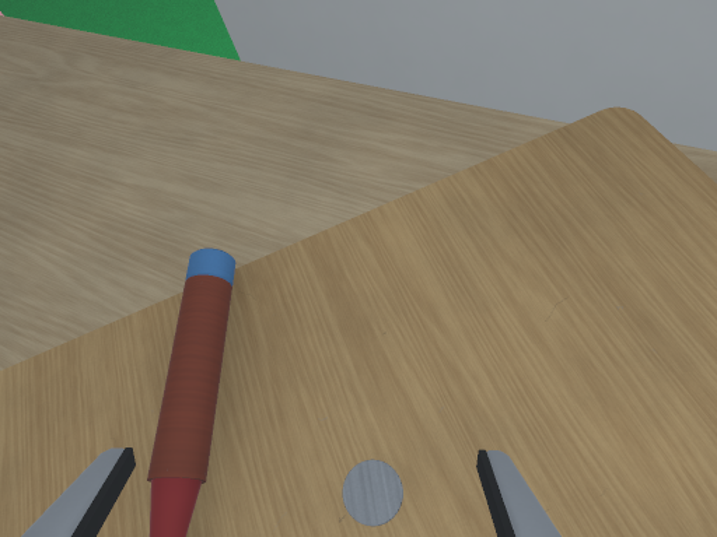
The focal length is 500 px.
- the marker at [191, 393] range from camera (cm): 17.0
- line length point [534, 423] to the coin at [373, 492] (cm): 5.7
- closer one (point [528, 35], point [548, 508]): point [548, 508]
- far object point [560, 213] vs the coin at [373, 492]: point [560, 213]
